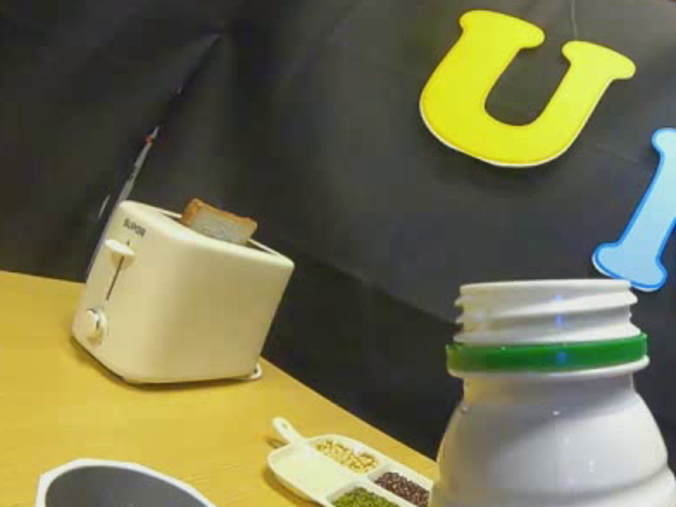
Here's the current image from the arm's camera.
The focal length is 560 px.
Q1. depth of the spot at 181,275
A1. Approximately 54.2 cm

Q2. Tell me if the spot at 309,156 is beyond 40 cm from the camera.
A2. Yes

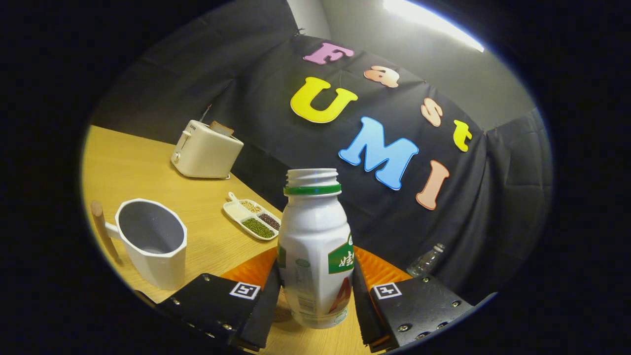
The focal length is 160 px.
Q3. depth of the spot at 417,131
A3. Approximately 70.5 cm

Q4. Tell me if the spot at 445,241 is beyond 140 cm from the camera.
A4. No

